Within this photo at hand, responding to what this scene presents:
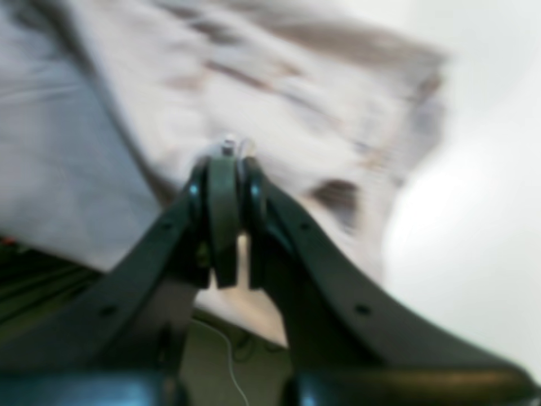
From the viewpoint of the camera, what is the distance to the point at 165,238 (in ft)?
0.254

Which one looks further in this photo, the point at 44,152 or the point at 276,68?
the point at 276,68

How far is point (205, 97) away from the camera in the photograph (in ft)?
0.613

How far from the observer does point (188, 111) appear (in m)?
0.181

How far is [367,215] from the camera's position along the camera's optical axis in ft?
0.664

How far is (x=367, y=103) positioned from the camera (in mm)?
215

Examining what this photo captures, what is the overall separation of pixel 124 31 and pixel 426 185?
8.64 inches

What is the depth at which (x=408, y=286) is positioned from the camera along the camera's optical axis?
0.220 meters

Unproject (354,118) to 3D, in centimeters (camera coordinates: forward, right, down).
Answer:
(21.0, 5.4, -5.5)

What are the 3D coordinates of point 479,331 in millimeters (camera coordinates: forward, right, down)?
(236, 148, 92)

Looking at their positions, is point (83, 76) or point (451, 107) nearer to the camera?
point (83, 76)

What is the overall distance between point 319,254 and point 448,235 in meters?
0.194

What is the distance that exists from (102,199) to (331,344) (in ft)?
0.487

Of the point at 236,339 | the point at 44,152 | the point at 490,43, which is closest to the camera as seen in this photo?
the point at 44,152

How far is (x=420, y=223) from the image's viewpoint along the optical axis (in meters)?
0.225

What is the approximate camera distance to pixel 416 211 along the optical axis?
225 mm

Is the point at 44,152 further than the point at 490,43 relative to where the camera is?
No

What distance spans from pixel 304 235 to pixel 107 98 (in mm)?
147

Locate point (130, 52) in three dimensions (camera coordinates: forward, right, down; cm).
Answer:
(17.2, -8.2, -8.8)

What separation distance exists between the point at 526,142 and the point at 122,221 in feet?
0.977

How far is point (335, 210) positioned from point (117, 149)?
0.133 m

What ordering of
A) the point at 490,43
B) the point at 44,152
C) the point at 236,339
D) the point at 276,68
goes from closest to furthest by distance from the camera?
the point at 44,152 → the point at 276,68 → the point at 490,43 → the point at 236,339

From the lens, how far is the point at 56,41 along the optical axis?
0.527ft
